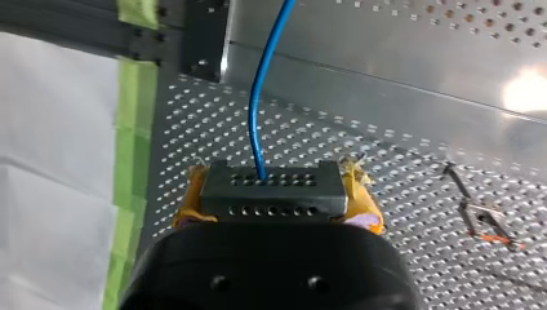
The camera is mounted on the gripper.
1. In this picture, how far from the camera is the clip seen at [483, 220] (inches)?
Roughly 18.0 inches from the viewpoint.
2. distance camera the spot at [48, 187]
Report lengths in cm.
Somewhere near 58.9 centimetres.
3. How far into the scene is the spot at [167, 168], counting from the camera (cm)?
That's 53.1 centimetres.
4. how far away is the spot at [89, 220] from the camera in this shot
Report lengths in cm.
I'd say 59.1 centimetres.
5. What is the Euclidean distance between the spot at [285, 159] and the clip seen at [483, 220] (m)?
About 0.243 metres.
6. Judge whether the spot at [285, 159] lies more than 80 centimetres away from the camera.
Nope
